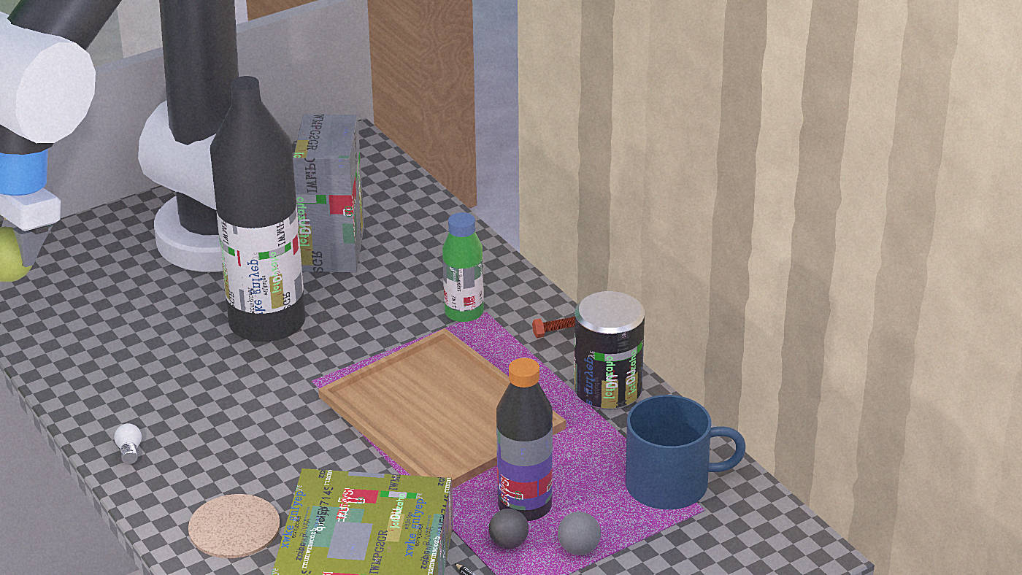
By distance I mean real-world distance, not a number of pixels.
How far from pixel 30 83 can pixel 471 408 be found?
1.887 feet

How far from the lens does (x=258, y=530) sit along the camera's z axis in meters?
2.159

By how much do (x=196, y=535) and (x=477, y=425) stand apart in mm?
327

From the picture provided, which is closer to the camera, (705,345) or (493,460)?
(493,460)

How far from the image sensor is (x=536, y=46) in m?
2.879

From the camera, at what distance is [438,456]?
7.377 ft

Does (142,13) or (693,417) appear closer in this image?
(693,417)

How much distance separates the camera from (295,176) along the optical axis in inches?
96.52

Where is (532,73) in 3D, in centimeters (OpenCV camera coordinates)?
(2.9, -29.1, 291.4)

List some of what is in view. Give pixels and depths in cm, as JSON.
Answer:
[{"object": "coaster", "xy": [233, 526], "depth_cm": 216.4}, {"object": "mug", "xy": [672, 452], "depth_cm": 213.7}]

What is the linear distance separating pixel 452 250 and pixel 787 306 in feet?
1.422

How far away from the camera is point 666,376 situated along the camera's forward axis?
2869 mm

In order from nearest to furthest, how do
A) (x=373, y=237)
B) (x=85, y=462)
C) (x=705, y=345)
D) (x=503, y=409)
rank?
(x=503, y=409)
(x=85, y=462)
(x=373, y=237)
(x=705, y=345)

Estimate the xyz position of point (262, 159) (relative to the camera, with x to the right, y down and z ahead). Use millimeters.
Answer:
(-265, -136, 2286)

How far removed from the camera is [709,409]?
9.188 feet

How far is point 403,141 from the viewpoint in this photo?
11.963ft

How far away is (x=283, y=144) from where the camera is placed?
7.561 feet

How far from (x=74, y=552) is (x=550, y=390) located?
888 mm
